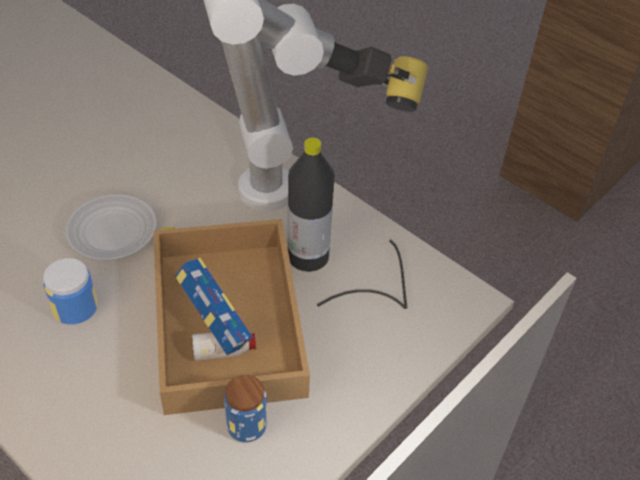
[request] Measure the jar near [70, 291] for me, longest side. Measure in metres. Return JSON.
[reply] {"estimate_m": 0.13}
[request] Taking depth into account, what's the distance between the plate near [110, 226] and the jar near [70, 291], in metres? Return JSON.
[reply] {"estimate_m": 0.27}
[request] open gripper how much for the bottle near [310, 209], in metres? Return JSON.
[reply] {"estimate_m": 0.08}
